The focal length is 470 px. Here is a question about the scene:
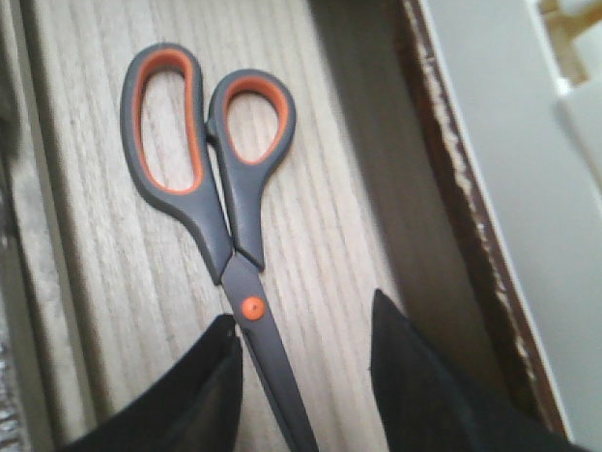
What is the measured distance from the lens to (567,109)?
12.1cm

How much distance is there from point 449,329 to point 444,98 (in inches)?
5.07

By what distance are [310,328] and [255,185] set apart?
6.9 centimetres

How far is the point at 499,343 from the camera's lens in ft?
0.50

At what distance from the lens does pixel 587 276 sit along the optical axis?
127 mm

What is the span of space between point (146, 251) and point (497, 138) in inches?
5.40

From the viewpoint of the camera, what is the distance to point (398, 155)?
25.3 centimetres

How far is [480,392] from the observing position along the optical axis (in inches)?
3.06

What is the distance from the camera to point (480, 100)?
0.465 ft

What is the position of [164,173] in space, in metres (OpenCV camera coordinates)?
(-0.059, -0.023, 0.205)

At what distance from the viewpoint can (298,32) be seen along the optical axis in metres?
0.25

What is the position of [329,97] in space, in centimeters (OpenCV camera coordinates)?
(1.5, -6.7, 24.7)

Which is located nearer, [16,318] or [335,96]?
[16,318]

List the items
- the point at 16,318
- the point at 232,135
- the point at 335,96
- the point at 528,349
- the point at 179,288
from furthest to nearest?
1. the point at 335,96
2. the point at 232,135
3. the point at 179,288
4. the point at 528,349
5. the point at 16,318

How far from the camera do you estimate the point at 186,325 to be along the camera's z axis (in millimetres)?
195

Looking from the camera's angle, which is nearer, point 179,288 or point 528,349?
point 528,349

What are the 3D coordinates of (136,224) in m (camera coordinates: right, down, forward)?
(-0.067, -0.001, 0.196)

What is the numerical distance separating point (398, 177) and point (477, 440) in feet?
0.64

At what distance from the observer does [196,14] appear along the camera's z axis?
231mm

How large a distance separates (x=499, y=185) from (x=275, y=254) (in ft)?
0.34

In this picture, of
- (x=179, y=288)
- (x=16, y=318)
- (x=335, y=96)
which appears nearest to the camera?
(x=16, y=318)
